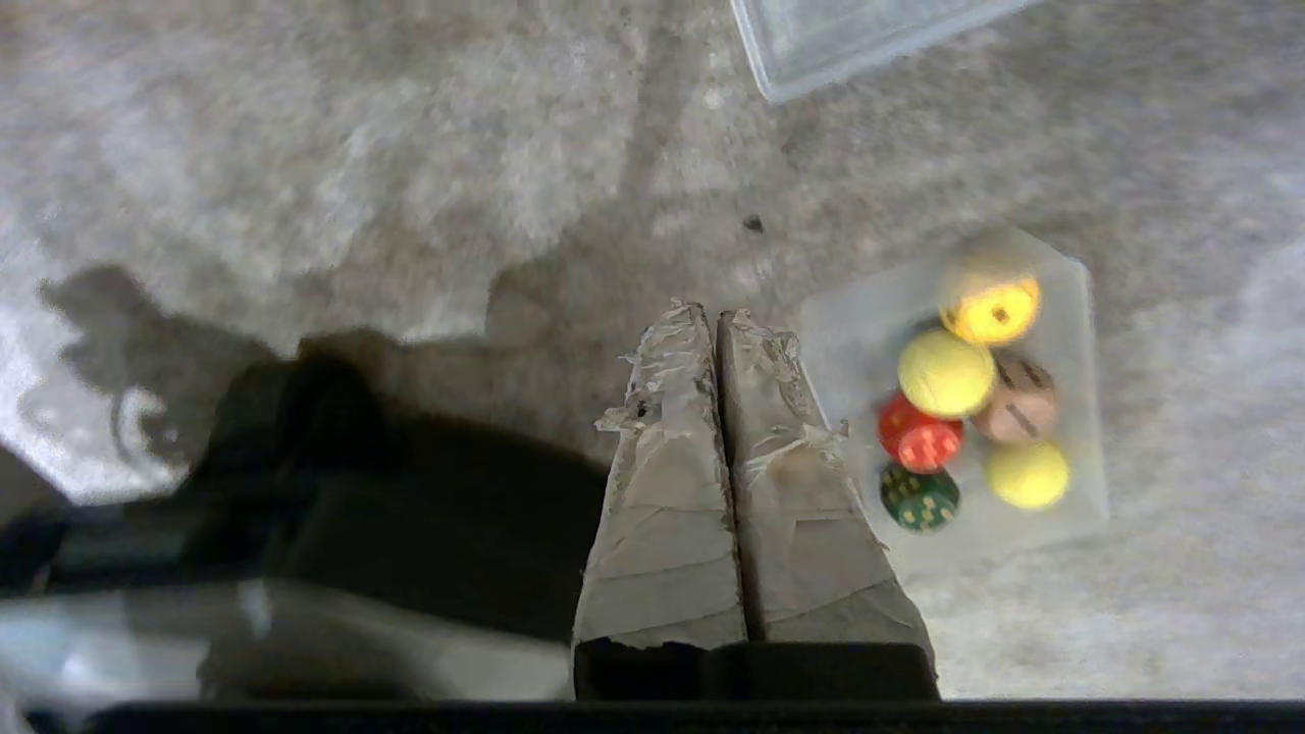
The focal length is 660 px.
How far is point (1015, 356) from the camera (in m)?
0.51
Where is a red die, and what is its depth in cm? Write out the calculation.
Location: (922, 439)
Edge pixels: (880, 419), (954, 455)
Span in the image = √((954 − 880)² + (455 − 419)²) = 82 px
Physical span ≈ 6.2 cm
Distance = focal length × physical span / span in the image = 660 × 6.2 / 82 = 49.9 cm
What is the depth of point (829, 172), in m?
0.44
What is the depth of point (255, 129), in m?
0.44
